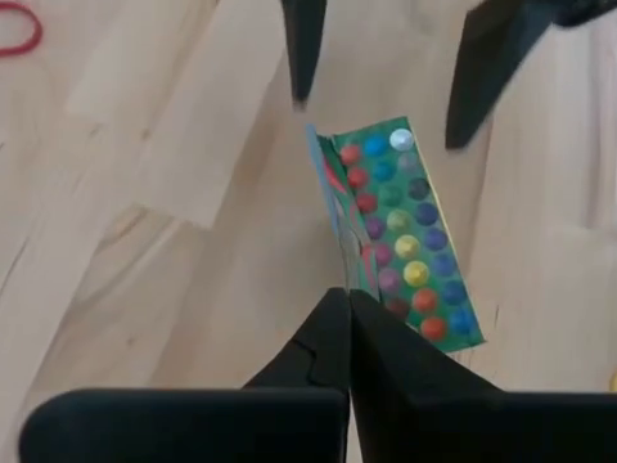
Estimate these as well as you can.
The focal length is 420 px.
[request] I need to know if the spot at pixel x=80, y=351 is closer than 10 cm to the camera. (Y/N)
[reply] N
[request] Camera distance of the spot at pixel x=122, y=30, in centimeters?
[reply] roughly 23.2 cm
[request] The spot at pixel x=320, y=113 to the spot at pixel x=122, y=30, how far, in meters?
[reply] roughly 0.119 m
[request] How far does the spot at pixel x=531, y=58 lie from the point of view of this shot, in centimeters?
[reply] roughly 28.9 cm
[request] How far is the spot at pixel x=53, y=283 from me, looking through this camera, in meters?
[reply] roughly 0.187 m
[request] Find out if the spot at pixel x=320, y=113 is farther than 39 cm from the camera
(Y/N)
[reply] N
